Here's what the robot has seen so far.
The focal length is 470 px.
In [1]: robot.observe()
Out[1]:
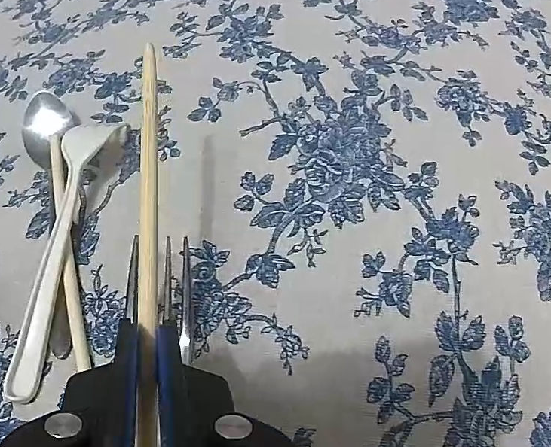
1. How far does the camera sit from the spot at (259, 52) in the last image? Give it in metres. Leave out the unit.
0.260
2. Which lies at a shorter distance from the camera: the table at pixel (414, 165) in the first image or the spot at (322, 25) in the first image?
table at pixel (414, 165) in the first image
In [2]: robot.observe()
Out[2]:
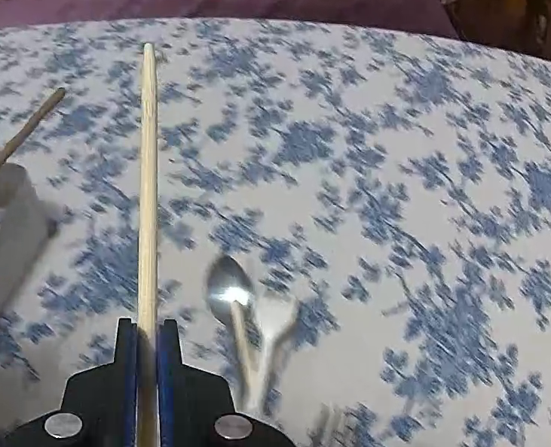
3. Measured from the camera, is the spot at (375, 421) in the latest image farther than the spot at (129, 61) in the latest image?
No.
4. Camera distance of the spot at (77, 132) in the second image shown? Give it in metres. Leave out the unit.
0.422
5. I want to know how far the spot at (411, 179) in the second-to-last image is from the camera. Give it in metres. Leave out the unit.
0.208
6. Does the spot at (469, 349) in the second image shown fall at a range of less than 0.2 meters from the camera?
No.
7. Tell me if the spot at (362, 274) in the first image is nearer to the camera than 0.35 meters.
Yes.
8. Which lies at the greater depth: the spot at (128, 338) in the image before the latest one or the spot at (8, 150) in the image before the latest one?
spot at (8, 150) in the image before the latest one
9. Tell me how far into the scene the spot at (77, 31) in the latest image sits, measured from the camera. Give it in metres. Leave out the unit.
0.618
